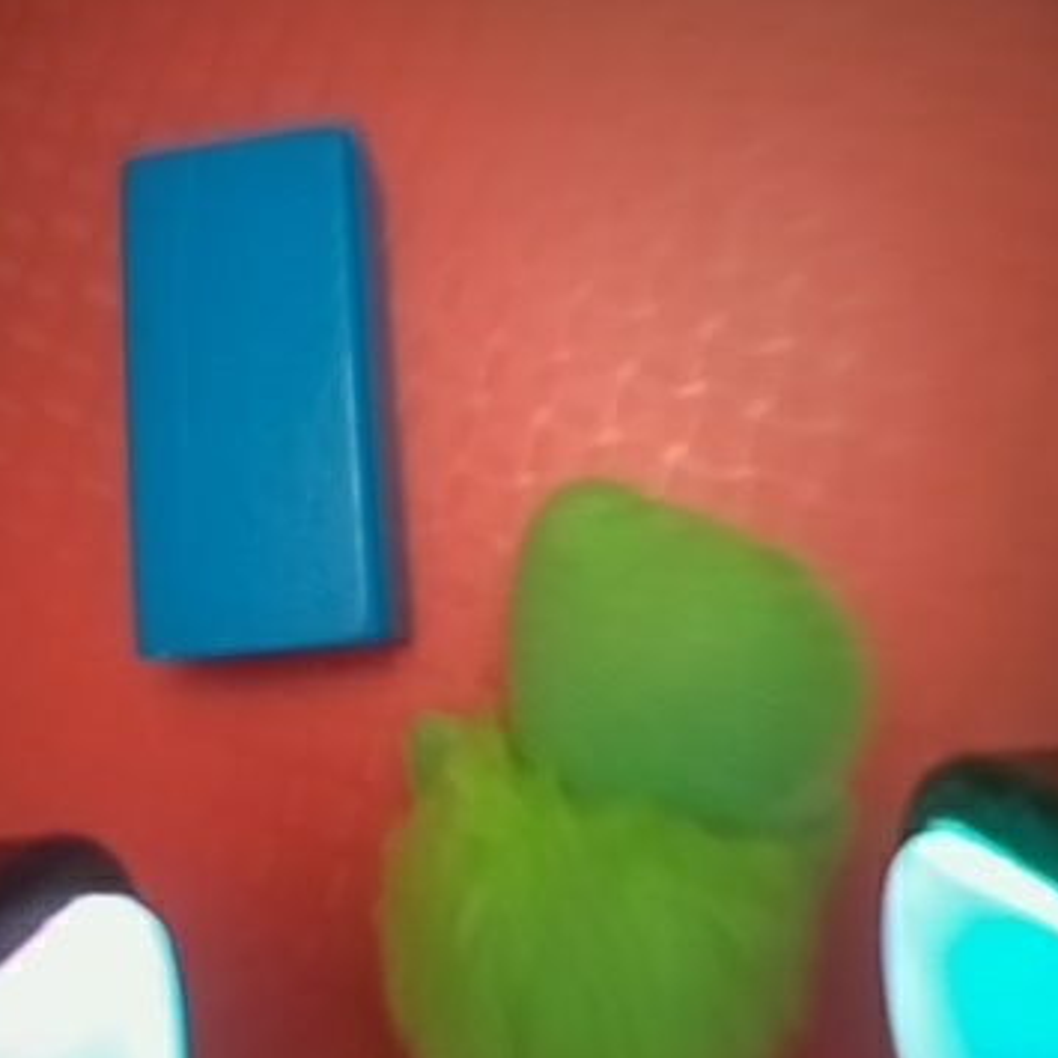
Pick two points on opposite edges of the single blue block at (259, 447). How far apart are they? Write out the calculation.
Real size ~ 6.0 cm
Opposite edges: (246, 138), (269, 653)
Size in pixels = sqrt((269 - 246)**2 + (653 - 138)**2) = 516 px
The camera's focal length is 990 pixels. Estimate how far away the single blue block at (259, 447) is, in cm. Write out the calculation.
Distance = focal length * real size / size in pixels = 990 * 6.0 / 516 = 11.5 cm
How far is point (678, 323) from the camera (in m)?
0.121
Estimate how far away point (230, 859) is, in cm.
11.7
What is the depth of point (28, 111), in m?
0.128
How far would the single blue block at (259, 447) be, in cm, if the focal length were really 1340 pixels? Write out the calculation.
Distance = focal length * real size / size in pixels = 1340 * 6.0 / 516 = 15.6 cm
